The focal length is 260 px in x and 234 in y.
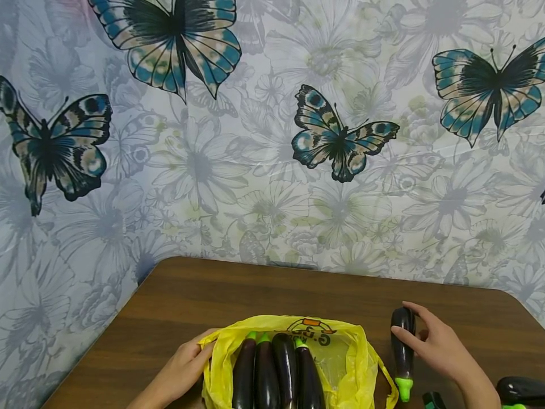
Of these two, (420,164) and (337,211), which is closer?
(420,164)

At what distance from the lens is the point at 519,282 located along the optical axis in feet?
2.31

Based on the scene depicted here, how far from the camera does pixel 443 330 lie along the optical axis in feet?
1.31

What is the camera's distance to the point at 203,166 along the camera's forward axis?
0.60 metres

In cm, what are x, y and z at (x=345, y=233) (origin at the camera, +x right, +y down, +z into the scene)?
(19.4, 8.4, 67.4)

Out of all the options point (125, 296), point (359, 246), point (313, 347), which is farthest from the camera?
point (359, 246)

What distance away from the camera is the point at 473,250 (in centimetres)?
64.9

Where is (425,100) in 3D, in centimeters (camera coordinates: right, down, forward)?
(30.4, -23.1, 48.9)

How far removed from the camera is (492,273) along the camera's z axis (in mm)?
693

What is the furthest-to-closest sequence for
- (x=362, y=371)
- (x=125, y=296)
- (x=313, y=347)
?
(x=125, y=296), (x=313, y=347), (x=362, y=371)

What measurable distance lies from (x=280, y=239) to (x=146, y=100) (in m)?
0.46

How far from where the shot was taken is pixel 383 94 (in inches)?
19.53

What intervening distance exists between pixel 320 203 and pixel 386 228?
186 millimetres

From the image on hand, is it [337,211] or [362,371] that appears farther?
[337,211]

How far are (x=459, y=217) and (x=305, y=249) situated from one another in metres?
0.41

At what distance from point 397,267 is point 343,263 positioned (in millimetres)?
149

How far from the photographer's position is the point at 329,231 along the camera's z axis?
0.67 meters

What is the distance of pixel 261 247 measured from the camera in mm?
714

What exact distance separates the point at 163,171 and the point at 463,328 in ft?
2.59

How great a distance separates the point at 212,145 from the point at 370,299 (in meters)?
0.55

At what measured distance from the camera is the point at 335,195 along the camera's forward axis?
0.61 meters

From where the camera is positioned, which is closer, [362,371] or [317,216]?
[362,371]

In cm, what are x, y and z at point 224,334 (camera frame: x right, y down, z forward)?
(-7.9, 24.6, 46.3)
